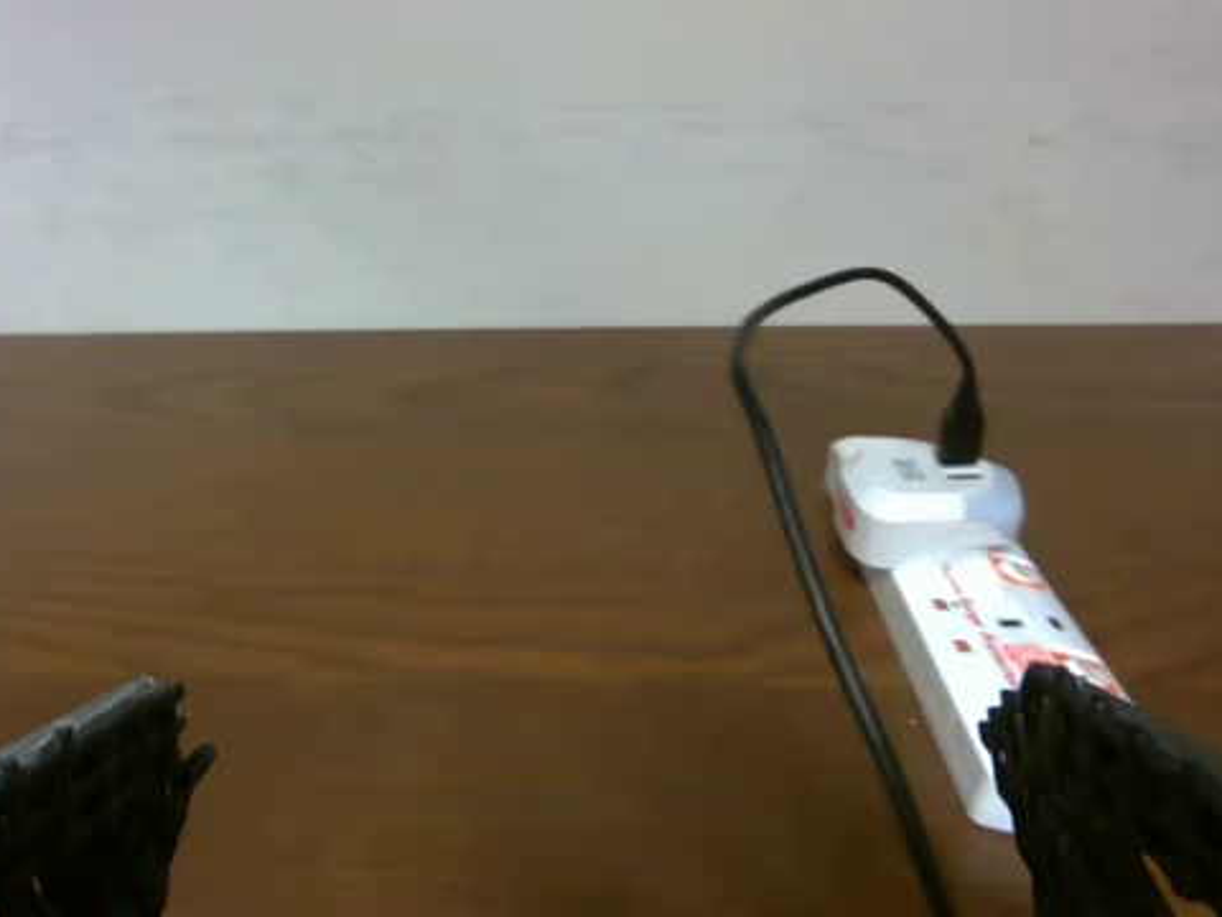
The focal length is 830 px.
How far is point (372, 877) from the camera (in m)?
0.256
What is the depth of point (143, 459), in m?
0.484
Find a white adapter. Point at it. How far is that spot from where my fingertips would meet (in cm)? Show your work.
Where the fingertips would meet: at (570, 757), depth ≈ 9.5 cm
White adapter: at (927, 518), depth ≈ 32.5 cm
Forward = object depth − fingertip depth = 32.5 − 9.5 = 23.0 cm
Right of the fingertips ≈ 14.1 cm
Down from the fingertips ≈ -1.0 cm
Straight-line distance = √(forward² + right² + down²) = √(23.0² + 14.1² + (-1.0)²) = 27.0 cm
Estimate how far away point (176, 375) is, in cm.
57.7
